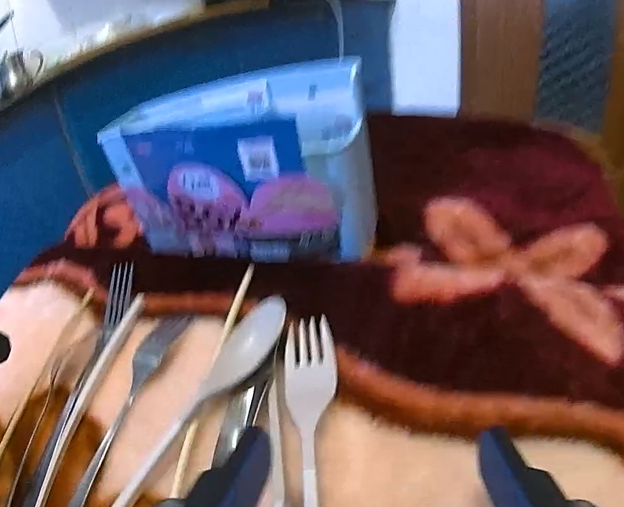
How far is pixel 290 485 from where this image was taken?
0.140 metres

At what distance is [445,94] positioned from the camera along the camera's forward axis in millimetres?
1421

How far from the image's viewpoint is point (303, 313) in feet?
0.715

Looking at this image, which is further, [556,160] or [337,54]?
[337,54]

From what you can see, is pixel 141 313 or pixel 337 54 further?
pixel 337 54

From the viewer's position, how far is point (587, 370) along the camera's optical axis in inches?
5.94

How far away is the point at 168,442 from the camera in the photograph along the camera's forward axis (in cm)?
15.9

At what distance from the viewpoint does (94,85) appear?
2.201 ft

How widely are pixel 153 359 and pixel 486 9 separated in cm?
145.1

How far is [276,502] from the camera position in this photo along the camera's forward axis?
0.131m

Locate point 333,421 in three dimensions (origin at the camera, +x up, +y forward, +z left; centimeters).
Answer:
(-7.3, 16.1, -0.8)

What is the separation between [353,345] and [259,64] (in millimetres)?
1004

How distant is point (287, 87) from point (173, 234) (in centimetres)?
13.2

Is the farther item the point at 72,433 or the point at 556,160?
the point at 556,160

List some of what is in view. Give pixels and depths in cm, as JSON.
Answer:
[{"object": "plush blanket", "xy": [435, 496], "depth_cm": 12.4}]

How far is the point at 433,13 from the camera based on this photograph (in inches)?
49.03

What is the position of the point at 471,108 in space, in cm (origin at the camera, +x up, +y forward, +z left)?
(58.2, 135.1, -58.0)

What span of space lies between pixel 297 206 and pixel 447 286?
0.322ft
